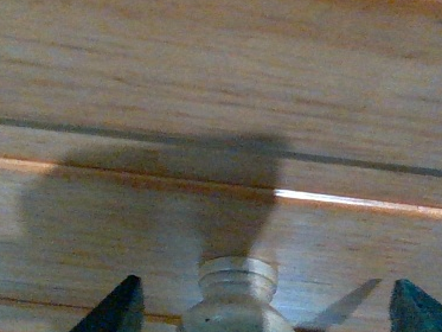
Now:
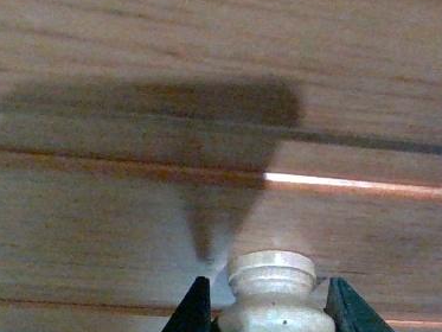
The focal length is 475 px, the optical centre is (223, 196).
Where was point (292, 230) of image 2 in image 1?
moved
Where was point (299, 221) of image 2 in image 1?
moved
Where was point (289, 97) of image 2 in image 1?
moved
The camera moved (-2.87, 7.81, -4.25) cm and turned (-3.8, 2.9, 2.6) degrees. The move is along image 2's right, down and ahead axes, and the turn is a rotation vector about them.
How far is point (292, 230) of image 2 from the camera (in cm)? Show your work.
Match in image 1: it moved, so can't triangulate
Depth by eye: about 8.1 cm
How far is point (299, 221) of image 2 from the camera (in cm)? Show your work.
Match in image 1: it moved, so can't triangulate
Depth by eye: about 7.8 cm
